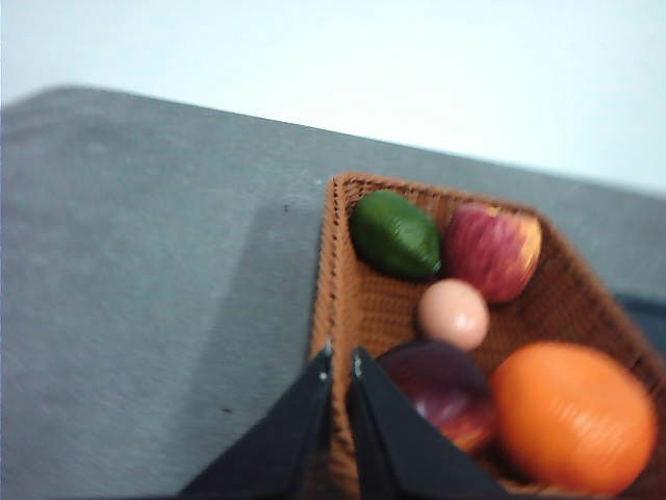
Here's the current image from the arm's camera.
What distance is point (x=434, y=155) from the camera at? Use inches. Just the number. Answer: 28.1
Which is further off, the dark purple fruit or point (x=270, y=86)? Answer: point (x=270, y=86)
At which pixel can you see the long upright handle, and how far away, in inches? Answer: Not in this picture
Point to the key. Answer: Not visible
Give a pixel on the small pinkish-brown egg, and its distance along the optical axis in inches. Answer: (x=455, y=314), 11.5 in
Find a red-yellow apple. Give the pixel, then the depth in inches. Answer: (x=492, y=250), 13.3 in
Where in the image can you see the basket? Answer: (x=332, y=250)
